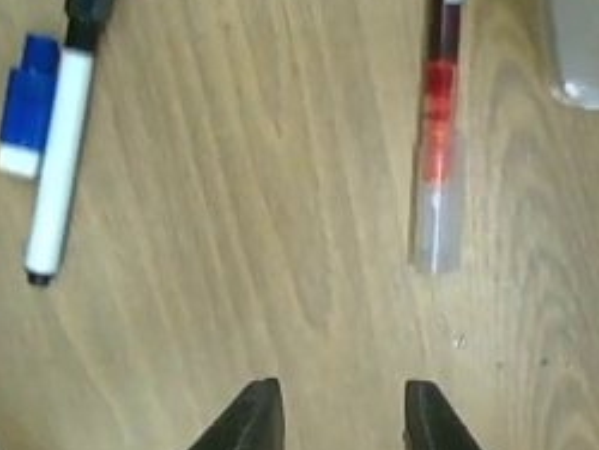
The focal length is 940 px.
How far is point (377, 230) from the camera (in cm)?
30.2
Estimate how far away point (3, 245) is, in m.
0.289
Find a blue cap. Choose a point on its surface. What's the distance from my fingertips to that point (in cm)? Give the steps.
Where the fingertips would meet: at (341, 402), depth ≈ 14.9 cm
Blue cap: at (29, 82), depth ≈ 26.9 cm
Forward = object depth - fingertip depth = 26.9 - 14.9 = 12.0 cm
Right of the fingertips ≈ -9.4 cm
Down from the fingertips ≈ -7.6 cm
Straight-line distance = √(forward² + right² + down²) = √(12.0² + (-9.4)² + (-7.6)²) = 17.0 cm
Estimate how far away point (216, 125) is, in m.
0.288
